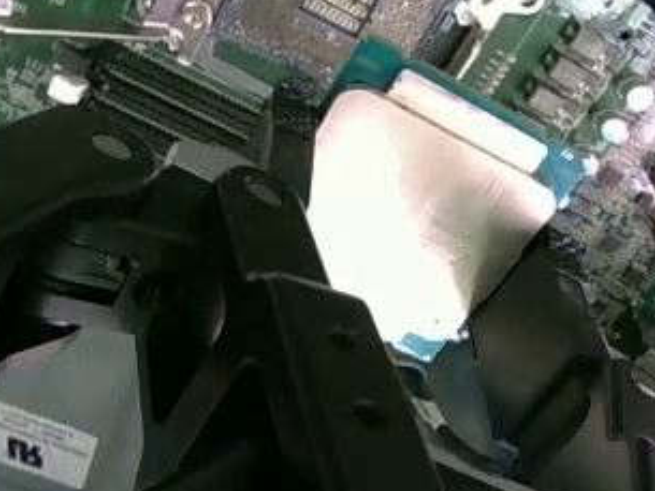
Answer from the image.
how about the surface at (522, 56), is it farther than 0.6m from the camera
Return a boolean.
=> false
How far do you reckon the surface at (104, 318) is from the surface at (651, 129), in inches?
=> around 8.4in
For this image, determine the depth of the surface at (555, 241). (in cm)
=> around 14.9cm
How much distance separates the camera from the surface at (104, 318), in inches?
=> around 4.1in
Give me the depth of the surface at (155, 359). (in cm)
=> around 10.8cm
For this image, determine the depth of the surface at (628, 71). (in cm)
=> around 25.7cm
